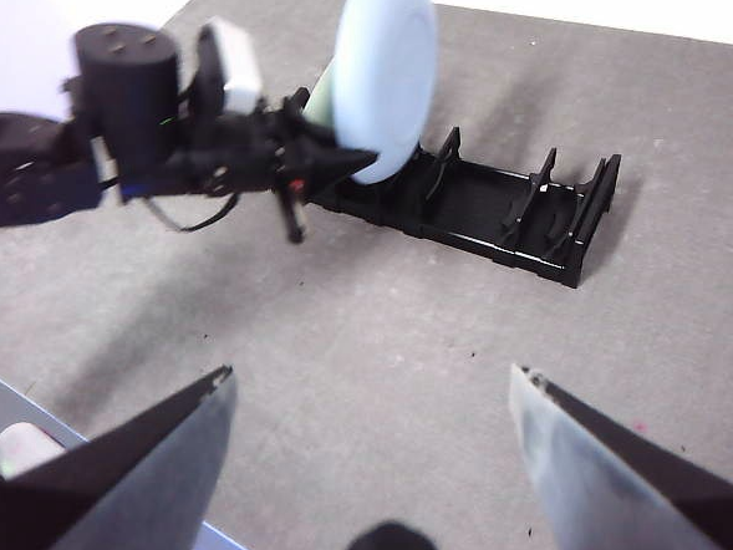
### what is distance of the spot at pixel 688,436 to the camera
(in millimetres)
475 mm

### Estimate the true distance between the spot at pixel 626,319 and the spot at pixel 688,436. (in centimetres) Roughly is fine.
12 cm

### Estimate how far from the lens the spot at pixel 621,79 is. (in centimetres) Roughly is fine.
71 cm

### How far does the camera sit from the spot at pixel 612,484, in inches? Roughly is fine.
4 in

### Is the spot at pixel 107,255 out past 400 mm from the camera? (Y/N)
Y

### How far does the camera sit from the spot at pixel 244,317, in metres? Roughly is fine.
0.64 m

